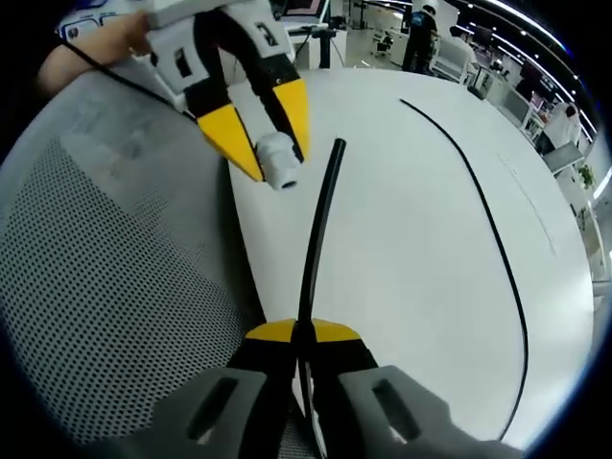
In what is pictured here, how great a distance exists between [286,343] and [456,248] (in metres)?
0.218

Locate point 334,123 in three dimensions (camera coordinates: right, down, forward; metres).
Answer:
(0.046, -0.173, 0.296)

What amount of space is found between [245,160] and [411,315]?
7.28 inches

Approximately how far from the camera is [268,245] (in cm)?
19.8

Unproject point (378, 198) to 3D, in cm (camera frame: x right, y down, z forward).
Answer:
(8.4, -3.6, 22.3)

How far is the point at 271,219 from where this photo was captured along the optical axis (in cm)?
21.2

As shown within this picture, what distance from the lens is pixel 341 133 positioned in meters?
0.281

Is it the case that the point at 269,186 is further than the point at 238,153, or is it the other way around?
the point at 269,186

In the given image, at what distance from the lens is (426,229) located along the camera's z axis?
202 millimetres

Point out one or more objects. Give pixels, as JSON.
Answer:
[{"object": "cable", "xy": [320, 211]}]

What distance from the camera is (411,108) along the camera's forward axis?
34.1 cm

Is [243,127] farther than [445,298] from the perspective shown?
No

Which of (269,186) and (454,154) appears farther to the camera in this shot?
(454,154)

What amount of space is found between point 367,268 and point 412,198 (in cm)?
11.2

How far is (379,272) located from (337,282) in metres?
0.043

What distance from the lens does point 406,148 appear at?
0.882 ft

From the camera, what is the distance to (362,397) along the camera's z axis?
0.041 m

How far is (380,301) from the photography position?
16.9cm
